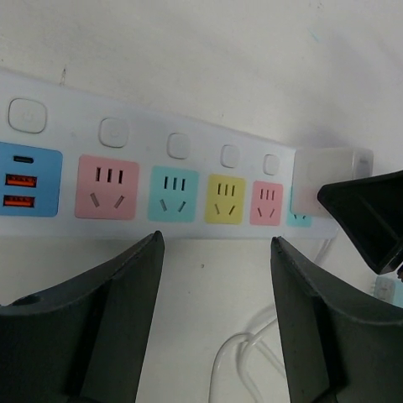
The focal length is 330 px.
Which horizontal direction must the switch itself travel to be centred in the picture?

right

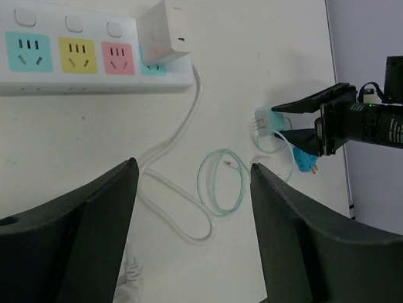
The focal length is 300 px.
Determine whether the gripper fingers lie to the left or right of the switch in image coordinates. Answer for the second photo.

right

